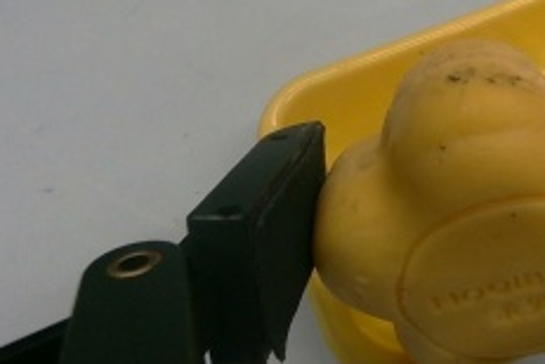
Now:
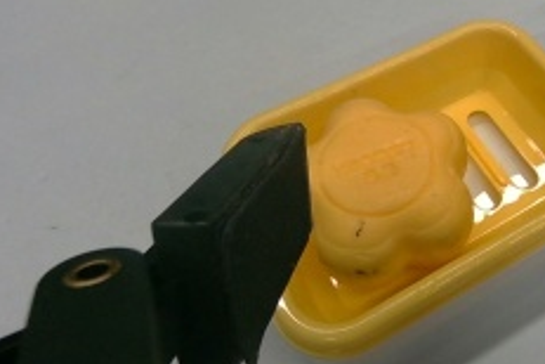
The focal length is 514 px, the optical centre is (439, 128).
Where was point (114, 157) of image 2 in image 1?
[121, 109]
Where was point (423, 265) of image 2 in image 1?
hidden
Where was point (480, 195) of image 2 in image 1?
out of view
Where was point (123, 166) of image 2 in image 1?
[133, 121]
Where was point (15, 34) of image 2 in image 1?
out of view
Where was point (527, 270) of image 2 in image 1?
out of view
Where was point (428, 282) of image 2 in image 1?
hidden
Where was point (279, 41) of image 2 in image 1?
out of view
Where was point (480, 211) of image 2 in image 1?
out of view
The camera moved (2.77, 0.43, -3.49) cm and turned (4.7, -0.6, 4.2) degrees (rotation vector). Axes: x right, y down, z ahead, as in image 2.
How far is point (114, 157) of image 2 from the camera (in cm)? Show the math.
Same point in image 1: (121, 109)
Lens distortion: small
With the camera's turn undone = (121, 109) rotated by (-4.7, 0.6, -4.2) degrees = (129, 174)
Shift in y = 174 - 157 = 17 px
Pixels from centre = 174 - 128 = 46 px
Depth = (focal length * move down - pixels from centre * move ahead) / shift = (514 * 0.43 - 46 * (-3.49)) / 17 = (221.02 - (-160.54)) / 17 = 381.56 / 17 = 22.4 cm
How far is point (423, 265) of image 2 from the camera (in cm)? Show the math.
Same point in image 1: hidden, so can't triangulate
Depth ≈ 16.1 cm
